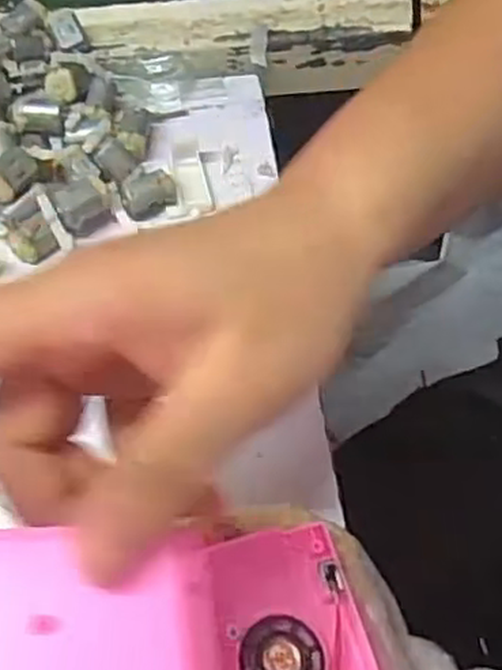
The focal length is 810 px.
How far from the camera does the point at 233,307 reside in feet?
0.66

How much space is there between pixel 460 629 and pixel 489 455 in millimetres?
81

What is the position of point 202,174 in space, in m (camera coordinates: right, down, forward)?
(-0.027, -0.087, 0.429)

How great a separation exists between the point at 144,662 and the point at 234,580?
10.3 cm

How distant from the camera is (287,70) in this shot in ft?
1.60

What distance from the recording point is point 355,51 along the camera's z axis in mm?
484

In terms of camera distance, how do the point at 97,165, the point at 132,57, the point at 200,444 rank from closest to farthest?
the point at 200,444 < the point at 97,165 < the point at 132,57

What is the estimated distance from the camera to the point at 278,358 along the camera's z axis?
206 mm

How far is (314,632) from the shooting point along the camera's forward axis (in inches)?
11.46

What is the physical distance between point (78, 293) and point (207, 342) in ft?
0.11

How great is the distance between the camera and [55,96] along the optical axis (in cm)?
43.2

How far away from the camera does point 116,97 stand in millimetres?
454

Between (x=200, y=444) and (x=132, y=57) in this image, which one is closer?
(x=200, y=444)

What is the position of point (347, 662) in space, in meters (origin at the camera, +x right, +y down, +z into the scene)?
(0.031, 0.108, 0.289)

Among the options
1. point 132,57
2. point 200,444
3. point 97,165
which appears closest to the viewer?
point 200,444

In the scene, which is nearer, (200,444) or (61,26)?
(200,444)

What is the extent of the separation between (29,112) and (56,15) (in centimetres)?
7.4

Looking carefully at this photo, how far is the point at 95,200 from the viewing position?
39.6 cm

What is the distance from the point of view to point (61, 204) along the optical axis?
15.42 inches

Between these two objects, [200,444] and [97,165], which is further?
[97,165]

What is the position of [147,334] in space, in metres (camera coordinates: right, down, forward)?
(-0.026, 0.000, 0.199)

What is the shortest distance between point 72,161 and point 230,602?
23.8 centimetres

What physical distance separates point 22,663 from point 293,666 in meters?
0.12
